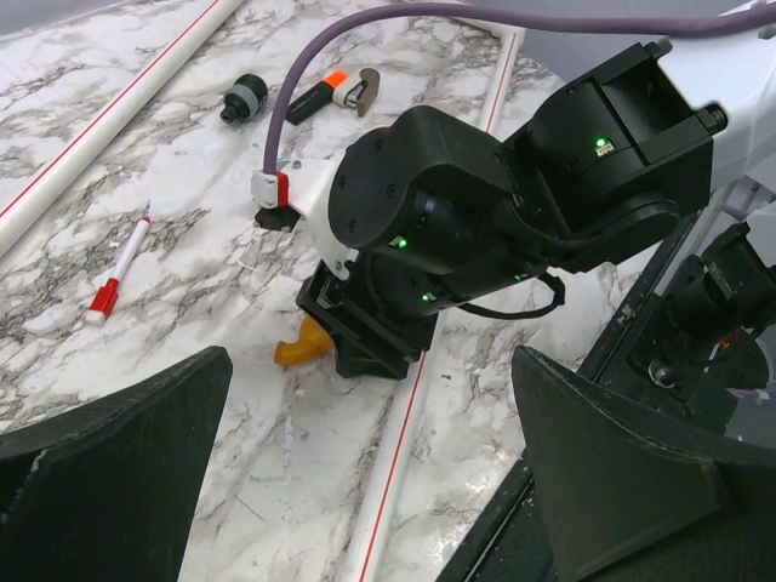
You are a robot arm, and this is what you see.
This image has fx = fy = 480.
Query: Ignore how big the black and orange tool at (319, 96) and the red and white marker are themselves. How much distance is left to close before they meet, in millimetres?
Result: 199
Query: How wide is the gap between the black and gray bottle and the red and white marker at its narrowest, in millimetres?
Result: 143
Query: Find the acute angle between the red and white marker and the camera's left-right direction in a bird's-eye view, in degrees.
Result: 79
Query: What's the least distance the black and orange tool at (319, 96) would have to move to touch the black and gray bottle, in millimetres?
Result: 25
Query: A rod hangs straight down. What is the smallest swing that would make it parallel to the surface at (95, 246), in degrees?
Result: 90
